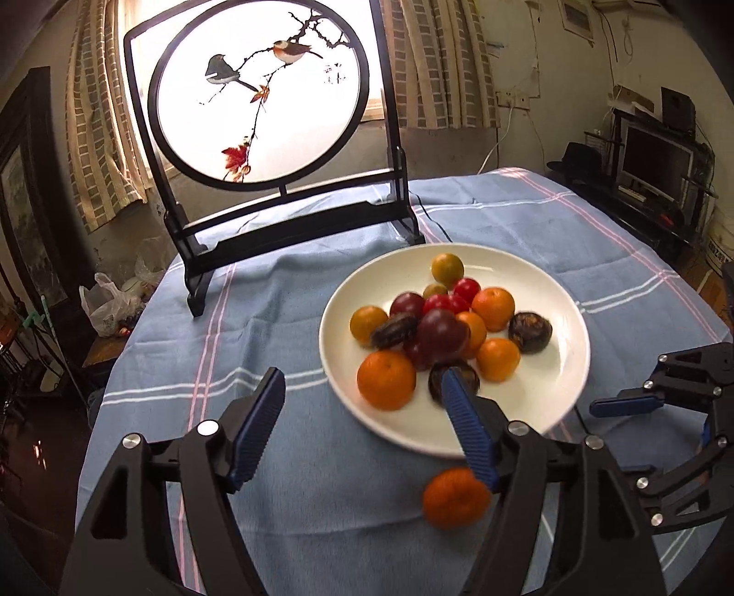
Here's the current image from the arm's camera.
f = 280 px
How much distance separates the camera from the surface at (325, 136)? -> 0.334 m.
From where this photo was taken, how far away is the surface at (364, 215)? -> About 0.410 m from the camera.
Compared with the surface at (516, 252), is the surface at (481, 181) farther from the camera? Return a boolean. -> True
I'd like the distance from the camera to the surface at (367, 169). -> About 1.019 m.
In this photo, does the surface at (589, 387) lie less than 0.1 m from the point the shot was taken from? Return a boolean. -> False
